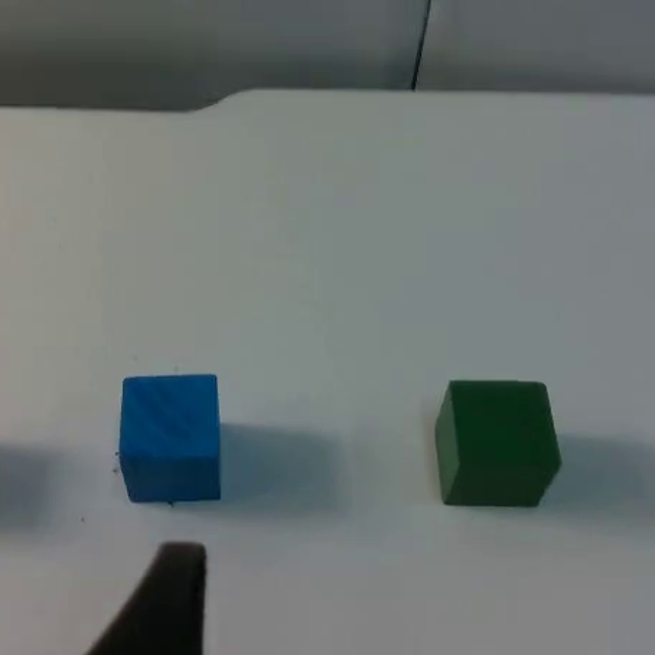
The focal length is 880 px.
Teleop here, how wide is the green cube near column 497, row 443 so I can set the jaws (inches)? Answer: 2.6 in
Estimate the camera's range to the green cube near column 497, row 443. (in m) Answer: 0.436 m
